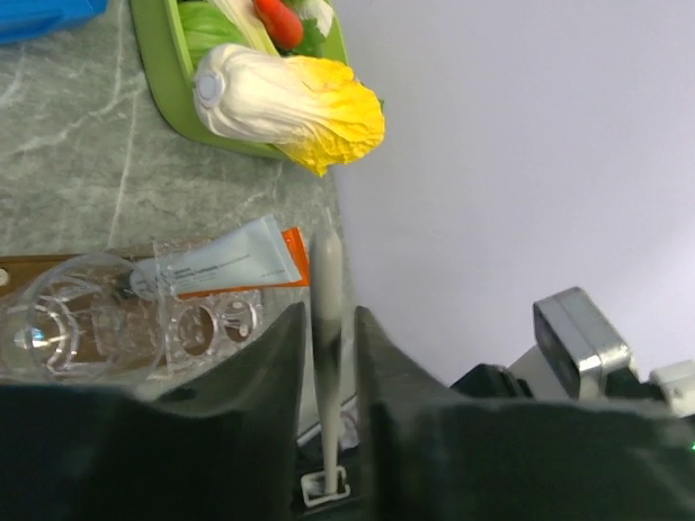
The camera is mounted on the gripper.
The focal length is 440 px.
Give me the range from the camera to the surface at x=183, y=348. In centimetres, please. approximately 30.8 centimetres
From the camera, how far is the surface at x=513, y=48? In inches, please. approximately 26.1 inches
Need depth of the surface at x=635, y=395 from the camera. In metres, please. approximately 0.179 metres
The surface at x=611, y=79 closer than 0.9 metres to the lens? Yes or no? yes
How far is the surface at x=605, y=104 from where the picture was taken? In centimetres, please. approximately 61.3 centimetres
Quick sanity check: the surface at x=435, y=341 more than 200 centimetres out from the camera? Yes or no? no
